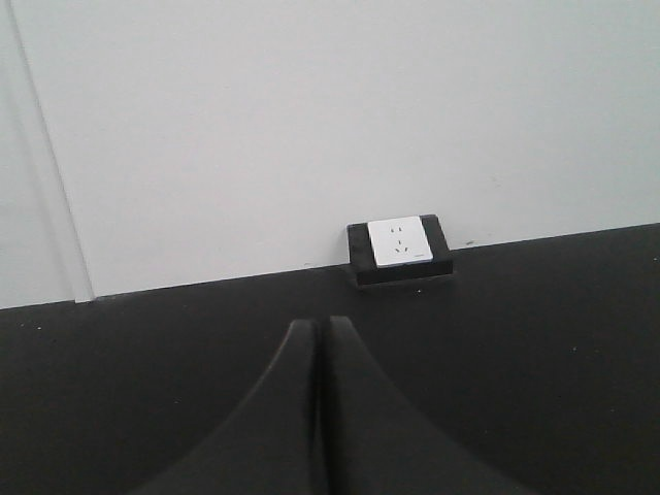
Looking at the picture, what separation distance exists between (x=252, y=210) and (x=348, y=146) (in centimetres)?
18.2

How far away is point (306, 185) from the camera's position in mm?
801

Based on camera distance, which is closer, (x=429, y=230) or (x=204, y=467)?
(x=204, y=467)

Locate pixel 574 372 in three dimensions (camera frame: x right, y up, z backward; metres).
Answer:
(0.262, -0.151, -0.522)

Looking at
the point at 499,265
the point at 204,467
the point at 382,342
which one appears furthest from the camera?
the point at 499,265

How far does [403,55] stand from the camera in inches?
29.40

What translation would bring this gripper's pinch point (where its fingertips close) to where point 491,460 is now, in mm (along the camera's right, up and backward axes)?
(144, -167, -307)

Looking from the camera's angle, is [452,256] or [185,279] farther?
[185,279]

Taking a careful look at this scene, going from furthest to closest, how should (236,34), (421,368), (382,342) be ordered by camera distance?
(236,34) > (382,342) > (421,368)

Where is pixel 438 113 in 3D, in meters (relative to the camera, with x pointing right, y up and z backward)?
(0.185, 0.170, -0.780)

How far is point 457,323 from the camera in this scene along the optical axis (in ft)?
2.086

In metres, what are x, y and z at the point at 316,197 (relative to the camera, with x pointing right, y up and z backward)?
(-0.003, 0.043, -0.809)

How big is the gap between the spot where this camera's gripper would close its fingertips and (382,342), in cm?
50.9

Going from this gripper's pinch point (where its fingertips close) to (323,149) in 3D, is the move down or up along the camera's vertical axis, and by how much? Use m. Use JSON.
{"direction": "up", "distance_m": 0.147}

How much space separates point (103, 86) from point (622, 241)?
0.824m

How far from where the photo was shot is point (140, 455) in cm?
48.0

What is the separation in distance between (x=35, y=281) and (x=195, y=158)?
0.328 m

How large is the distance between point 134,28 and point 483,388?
2.096 feet

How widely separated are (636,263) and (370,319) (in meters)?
0.400

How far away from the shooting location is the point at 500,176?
82.2 centimetres

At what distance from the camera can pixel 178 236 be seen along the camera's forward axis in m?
0.812

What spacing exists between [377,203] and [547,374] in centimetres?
37.7

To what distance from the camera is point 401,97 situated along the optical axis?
2.516ft

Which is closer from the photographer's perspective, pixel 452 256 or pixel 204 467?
pixel 204 467

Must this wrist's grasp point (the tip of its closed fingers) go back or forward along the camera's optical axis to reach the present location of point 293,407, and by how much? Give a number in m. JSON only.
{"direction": "back", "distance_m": 0.042}

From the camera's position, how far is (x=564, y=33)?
0.753 meters

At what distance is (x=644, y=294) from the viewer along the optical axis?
2.143 feet
